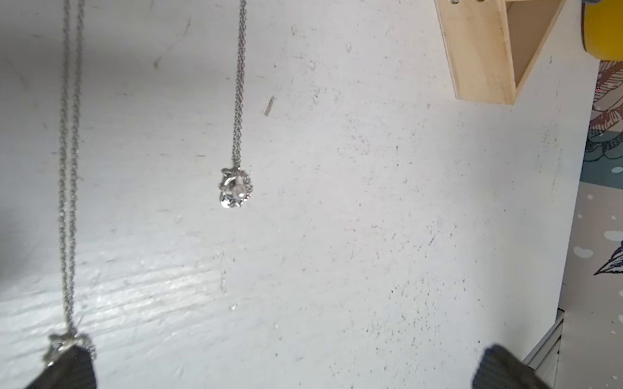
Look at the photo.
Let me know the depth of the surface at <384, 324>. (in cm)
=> 27.8cm or so.
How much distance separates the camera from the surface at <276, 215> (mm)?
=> The camera is 180mm from the surface at <276, 215>.
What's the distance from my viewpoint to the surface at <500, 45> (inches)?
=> I'd estimate 9.4in.
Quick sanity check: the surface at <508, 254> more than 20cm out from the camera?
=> Yes
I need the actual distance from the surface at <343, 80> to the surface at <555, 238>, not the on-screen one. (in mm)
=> approx 541mm
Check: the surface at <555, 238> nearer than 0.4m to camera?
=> No
